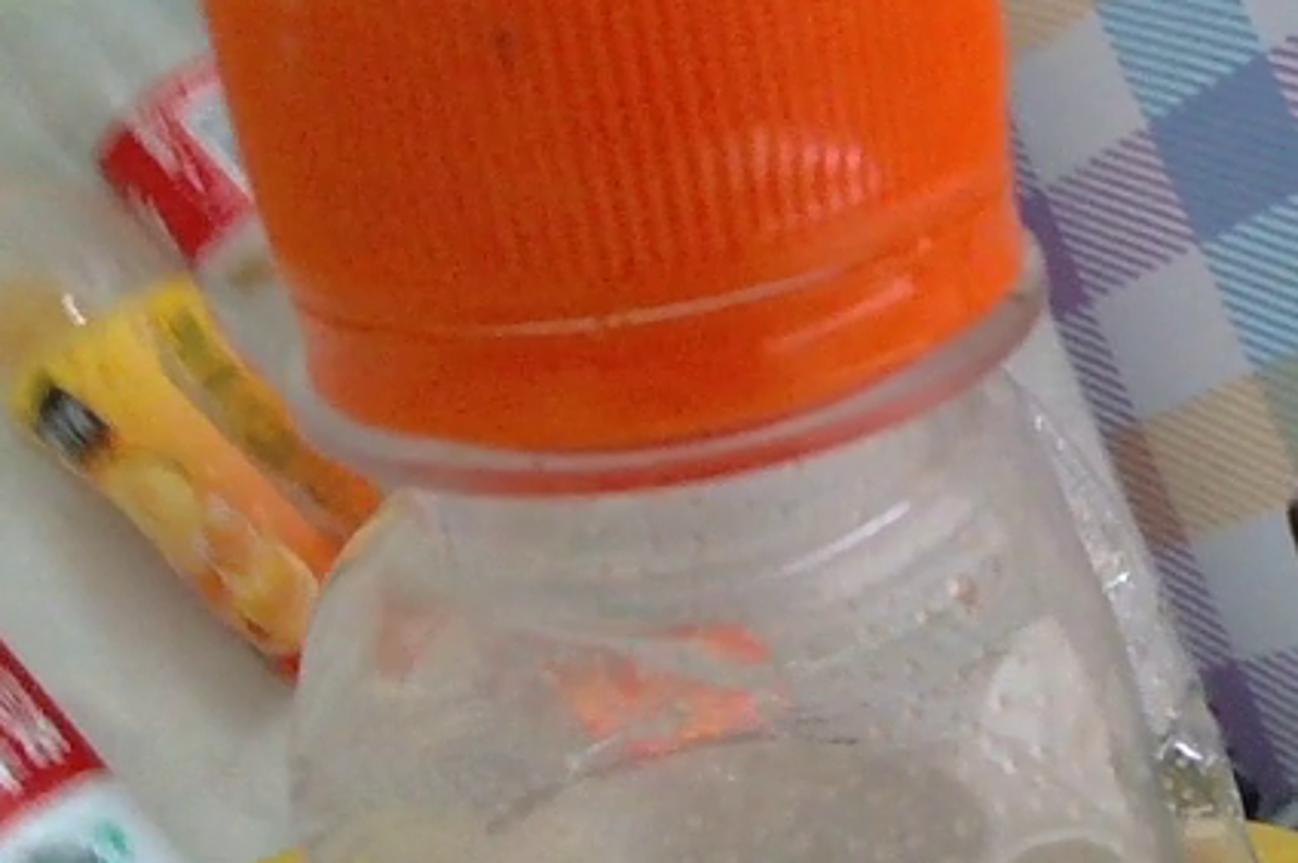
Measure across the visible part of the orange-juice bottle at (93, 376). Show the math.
True size ≈ 6.1 cm
Endpoints: (37, 436), (189, 276)
Size in pixels = √((189 − 37)² + (436 − 276)²) = 221 px
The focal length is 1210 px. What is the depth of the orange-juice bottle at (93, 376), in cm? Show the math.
Depth = focal length × true size ÷ size in pixels = 1210 × 6.1 ÷ 221 = 33.4 cm
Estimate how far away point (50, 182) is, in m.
0.39
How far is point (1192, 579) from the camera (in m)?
0.81
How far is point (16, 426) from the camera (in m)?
0.36
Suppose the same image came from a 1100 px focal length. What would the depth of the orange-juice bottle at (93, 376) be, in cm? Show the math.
Depth = focal length × true size ÷ size in pixels = 1100 × 6.1 ÷ 221 = 30.4 cm
